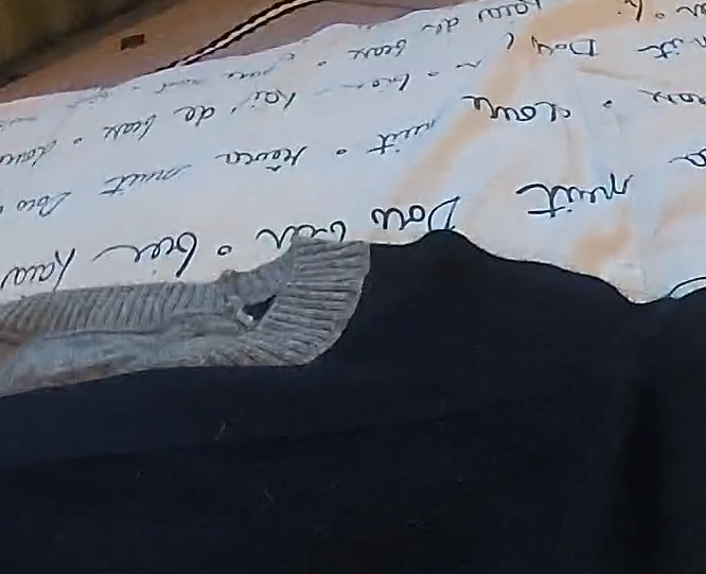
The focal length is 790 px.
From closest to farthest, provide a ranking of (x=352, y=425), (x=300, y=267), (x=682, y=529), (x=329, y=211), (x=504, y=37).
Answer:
(x=682, y=529), (x=352, y=425), (x=300, y=267), (x=329, y=211), (x=504, y=37)

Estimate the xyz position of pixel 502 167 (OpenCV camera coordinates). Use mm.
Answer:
(56, -46, 295)

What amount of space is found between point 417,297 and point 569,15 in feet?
0.772

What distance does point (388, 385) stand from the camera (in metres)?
0.200

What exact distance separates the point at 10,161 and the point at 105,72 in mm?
373

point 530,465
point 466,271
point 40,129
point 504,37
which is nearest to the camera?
point 530,465

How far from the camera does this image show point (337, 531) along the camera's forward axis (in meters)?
0.162

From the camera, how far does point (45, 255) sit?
33.9 cm

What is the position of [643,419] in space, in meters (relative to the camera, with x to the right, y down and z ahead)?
(0.064, 0.028, 0.164)

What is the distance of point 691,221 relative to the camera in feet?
0.795

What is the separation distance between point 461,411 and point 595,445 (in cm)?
3.5

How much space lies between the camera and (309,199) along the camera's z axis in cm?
31.8

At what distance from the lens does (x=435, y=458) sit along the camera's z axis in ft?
0.562

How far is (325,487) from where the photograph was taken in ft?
0.564

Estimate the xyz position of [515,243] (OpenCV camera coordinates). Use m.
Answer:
(0.053, -0.015, 0.257)

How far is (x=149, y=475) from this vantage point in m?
0.187

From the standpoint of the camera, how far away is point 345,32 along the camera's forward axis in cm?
49.0

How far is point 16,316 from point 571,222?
21.0 cm

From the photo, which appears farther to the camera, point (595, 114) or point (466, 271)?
point (595, 114)

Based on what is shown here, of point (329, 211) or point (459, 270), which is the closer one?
point (459, 270)

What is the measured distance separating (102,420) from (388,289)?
3.77 inches

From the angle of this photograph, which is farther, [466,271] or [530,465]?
[466,271]

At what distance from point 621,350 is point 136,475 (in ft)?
0.407
